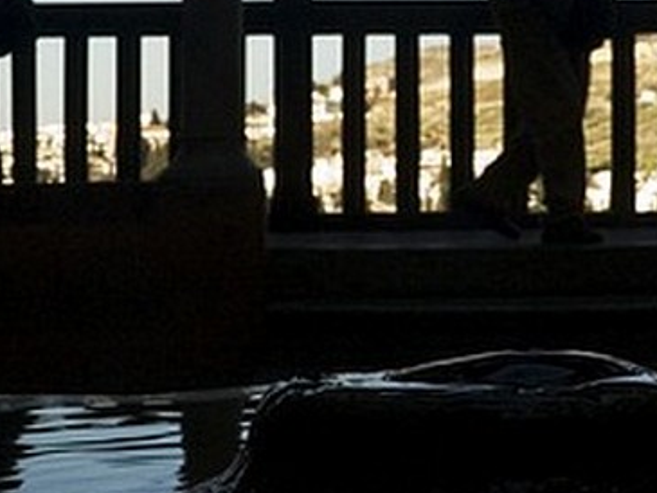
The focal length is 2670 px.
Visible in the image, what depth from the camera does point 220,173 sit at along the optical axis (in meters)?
10.5

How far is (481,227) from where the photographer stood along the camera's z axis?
1165 cm

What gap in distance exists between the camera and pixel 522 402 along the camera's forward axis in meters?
3.33

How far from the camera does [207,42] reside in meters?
10.7

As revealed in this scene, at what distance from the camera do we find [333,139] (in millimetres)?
52129

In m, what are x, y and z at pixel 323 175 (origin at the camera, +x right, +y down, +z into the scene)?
(-0.11, -1.45, 54.67)

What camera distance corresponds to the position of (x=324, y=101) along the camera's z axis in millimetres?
48444

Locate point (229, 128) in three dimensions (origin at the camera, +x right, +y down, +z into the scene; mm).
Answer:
(-393, -469, 10665)

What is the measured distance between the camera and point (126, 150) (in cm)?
1244

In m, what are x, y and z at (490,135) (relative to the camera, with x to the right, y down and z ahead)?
(1.85, -1.27, 30.54)

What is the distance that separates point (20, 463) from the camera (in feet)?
14.3

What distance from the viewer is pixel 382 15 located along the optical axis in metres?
12.5

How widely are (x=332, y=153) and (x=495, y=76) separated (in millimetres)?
6746
